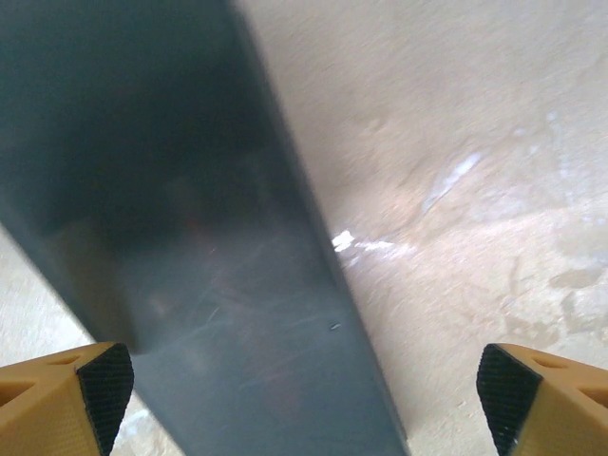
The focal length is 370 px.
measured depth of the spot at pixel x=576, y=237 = 12.8 centimeters
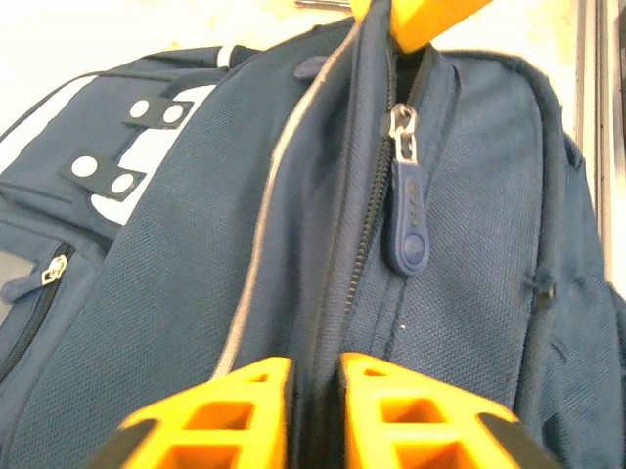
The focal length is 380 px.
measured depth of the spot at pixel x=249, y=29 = 46.9 centimeters
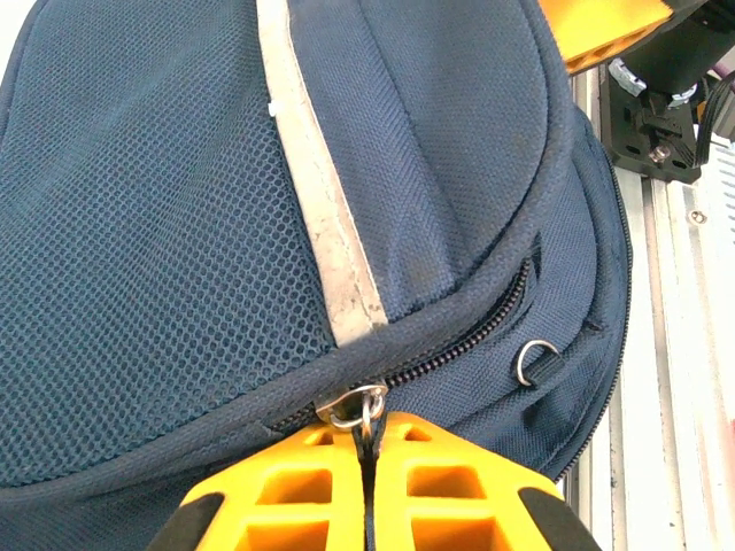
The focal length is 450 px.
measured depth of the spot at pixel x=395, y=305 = 8.1 centimeters
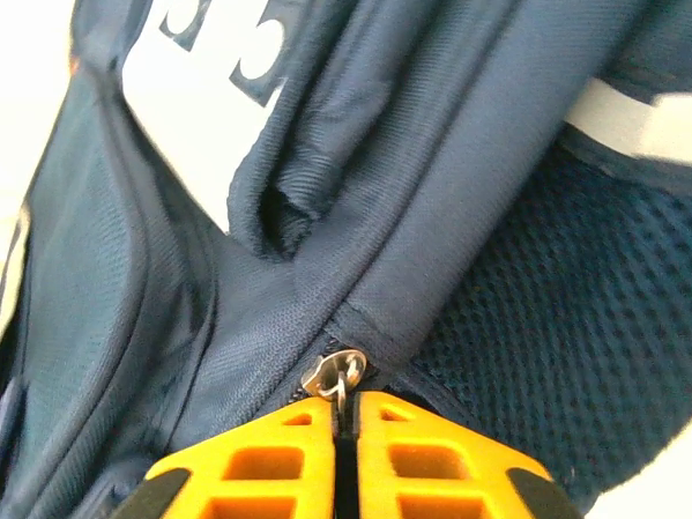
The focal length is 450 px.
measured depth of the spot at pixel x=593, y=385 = 11.3 centimeters
